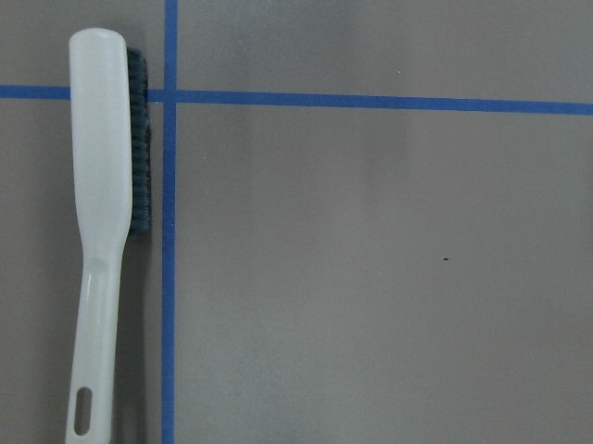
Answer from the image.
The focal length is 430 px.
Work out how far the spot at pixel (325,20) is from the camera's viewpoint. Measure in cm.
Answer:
Looks like 34.8 centimeters.
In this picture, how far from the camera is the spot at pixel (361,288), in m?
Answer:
Depth: 0.357 meters.
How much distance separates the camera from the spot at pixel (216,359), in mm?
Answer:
About 350 millimeters from the camera.
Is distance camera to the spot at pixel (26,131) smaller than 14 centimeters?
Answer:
no
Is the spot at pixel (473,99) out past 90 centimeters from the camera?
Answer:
no
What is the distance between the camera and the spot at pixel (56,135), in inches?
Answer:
It's roughly 13.3 inches from the lens.
